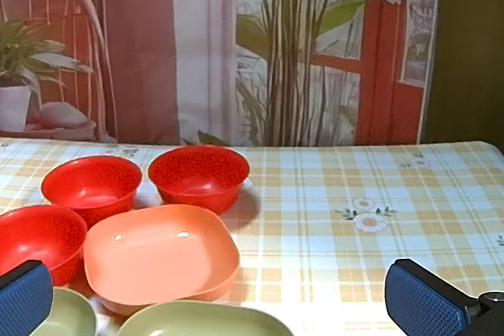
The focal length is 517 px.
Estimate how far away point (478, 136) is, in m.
0.820
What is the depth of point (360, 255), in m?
0.527
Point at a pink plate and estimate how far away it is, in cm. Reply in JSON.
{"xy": [162, 258], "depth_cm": 53.1}
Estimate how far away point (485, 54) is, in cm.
75.8
